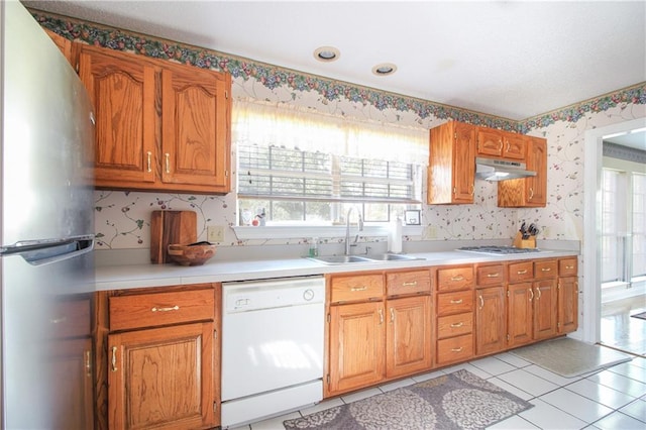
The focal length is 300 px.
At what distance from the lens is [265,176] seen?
2.50 m

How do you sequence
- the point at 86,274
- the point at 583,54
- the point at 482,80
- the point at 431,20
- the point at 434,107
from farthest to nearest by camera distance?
the point at 434,107 → the point at 482,80 → the point at 583,54 → the point at 431,20 → the point at 86,274

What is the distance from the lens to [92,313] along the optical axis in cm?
133

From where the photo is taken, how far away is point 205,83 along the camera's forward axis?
190 centimetres

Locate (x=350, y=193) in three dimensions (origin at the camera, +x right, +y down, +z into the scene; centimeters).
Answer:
(26, -20, 284)

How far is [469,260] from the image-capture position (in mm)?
2498

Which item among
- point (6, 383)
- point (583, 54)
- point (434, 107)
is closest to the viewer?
point (6, 383)

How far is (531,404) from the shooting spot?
1.99m

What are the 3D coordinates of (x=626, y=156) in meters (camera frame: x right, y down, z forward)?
(4.85, -0.93, 4.85)

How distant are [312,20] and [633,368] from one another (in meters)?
3.65

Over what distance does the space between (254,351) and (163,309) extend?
551mm

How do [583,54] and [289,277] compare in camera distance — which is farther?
[583,54]

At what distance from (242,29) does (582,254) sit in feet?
12.3

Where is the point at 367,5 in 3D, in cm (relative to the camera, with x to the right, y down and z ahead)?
(26, -120, 173)

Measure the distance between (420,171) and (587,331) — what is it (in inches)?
91.8

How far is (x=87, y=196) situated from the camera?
1.33 m

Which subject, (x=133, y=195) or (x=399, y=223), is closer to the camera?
(x=133, y=195)

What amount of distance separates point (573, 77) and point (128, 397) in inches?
153

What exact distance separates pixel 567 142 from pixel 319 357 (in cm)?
342

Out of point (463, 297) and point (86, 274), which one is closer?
point (86, 274)

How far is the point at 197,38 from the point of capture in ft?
6.87

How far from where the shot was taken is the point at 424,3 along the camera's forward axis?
1.71 m

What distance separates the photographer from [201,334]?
162 cm
